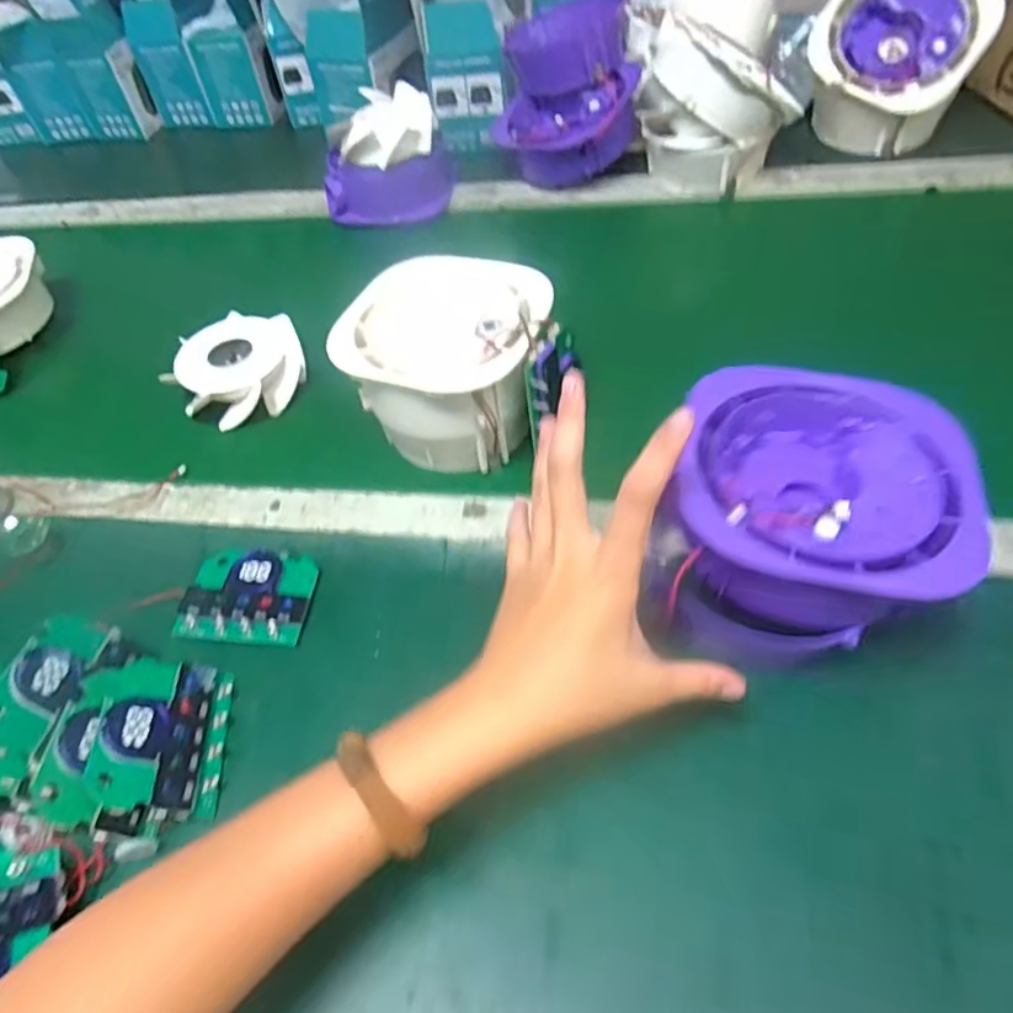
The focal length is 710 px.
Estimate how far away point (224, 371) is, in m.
0.59
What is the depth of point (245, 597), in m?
0.46
